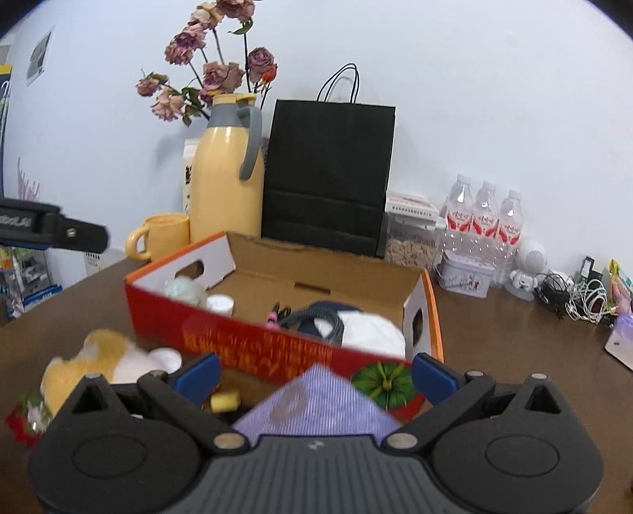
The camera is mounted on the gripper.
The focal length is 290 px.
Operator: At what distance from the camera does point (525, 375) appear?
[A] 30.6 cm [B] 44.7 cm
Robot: [A] 30.6 cm
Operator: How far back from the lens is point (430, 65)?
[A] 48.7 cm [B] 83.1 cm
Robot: [A] 48.7 cm
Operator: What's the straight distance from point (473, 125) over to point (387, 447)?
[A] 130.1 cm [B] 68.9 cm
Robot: [B] 68.9 cm
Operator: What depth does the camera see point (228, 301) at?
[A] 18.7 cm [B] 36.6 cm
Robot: [B] 36.6 cm
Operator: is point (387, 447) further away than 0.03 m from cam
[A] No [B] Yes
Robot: [B] Yes
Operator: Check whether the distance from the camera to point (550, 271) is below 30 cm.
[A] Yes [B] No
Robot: [B] No
